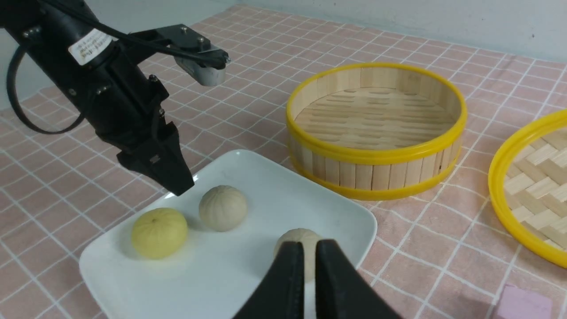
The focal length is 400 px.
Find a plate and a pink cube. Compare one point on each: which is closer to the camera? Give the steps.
Plate: at (197, 284), depth: about 39.2 cm
Pink cube: at (522, 305), depth: about 31.2 cm
Comparison: 31.2 < 39.2
Closer to the camera: pink cube
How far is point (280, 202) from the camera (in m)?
0.468
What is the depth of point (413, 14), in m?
0.813
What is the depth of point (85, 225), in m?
0.477
